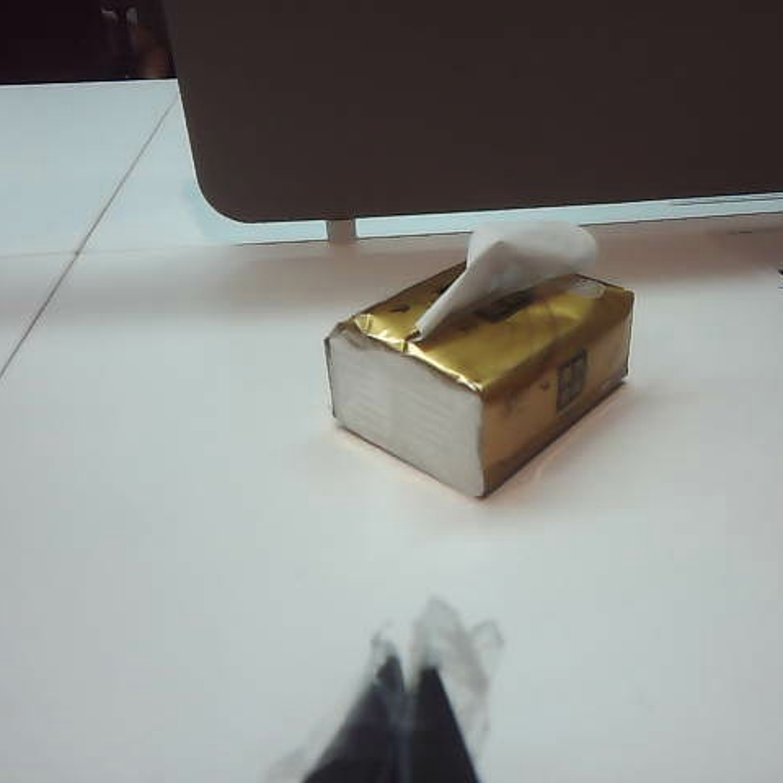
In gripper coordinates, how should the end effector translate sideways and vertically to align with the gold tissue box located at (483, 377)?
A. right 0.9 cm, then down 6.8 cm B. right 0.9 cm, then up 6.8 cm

A. right 0.9 cm, then down 6.8 cm

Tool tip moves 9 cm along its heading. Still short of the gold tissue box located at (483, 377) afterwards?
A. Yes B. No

A. Yes

